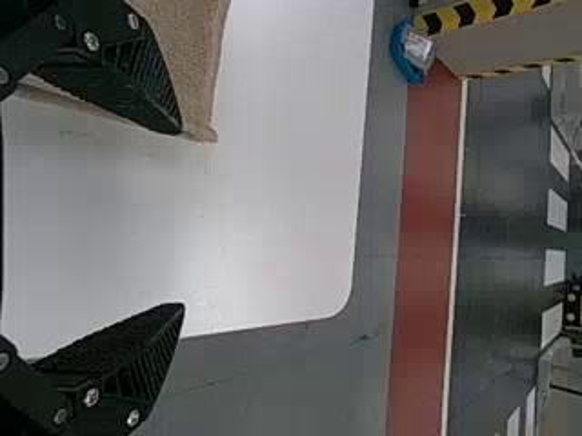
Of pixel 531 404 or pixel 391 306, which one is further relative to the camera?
pixel 531 404

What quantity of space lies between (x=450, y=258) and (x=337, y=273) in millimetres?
2617

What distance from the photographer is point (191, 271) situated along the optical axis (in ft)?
1.060

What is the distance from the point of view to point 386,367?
215.8cm

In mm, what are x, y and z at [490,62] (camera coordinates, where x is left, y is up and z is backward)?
(-1316, 1031, -2469)

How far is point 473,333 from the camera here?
10.693 feet

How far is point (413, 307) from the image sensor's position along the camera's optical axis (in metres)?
2.392

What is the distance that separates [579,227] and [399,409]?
865.7cm

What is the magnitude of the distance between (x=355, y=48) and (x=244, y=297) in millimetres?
324

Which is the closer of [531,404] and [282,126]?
[282,126]

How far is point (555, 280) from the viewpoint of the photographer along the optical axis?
20.709ft

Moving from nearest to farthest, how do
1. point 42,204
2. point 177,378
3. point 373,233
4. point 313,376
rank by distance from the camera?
1. point 42,204
2. point 177,378
3. point 313,376
4. point 373,233

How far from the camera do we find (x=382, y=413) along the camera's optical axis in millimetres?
2154

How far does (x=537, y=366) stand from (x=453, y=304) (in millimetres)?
3718

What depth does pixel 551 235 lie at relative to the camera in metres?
5.899

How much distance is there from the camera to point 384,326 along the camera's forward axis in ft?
6.992

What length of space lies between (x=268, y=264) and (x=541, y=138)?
5.924 meters

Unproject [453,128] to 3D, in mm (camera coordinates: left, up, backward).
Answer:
(-1190, 659, -2769)

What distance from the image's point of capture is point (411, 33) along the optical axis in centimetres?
205.8

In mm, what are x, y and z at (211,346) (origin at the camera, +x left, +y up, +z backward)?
(256, -422, -1334)

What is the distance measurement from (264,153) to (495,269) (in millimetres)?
3899

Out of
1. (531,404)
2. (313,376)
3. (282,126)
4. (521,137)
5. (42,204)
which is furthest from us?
(531,404)

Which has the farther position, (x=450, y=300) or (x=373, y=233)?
(x=450, y=300)
